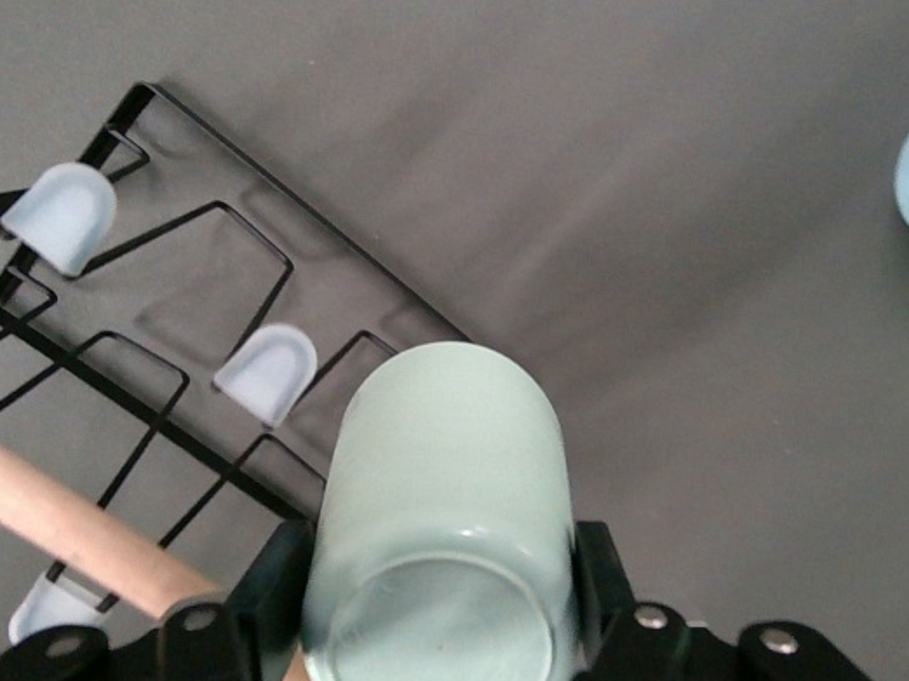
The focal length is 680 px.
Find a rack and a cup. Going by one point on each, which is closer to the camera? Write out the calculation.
Rack: at (173, 314), depth ≈ 31.5 cm
Cup: at (434, 514), depth ≈ 12.2 cm
Comparison: 12.2 < 31.5
Answer: cup
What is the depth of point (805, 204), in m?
0.334
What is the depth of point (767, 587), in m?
0.392
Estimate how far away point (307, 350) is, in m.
0.173
